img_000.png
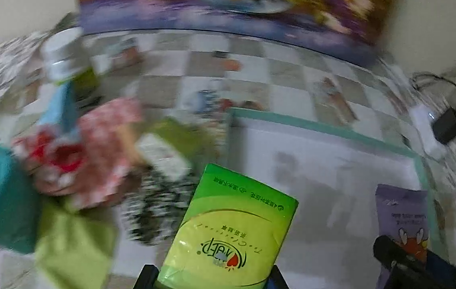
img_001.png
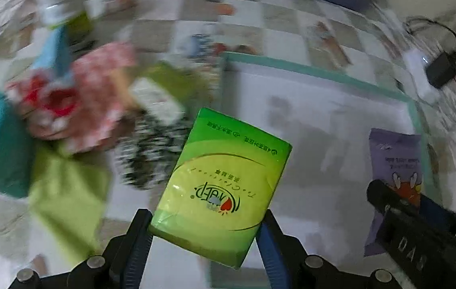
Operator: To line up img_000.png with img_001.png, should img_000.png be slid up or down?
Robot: up
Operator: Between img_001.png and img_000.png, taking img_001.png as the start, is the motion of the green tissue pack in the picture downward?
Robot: yes
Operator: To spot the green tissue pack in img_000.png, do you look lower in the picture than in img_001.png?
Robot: yes
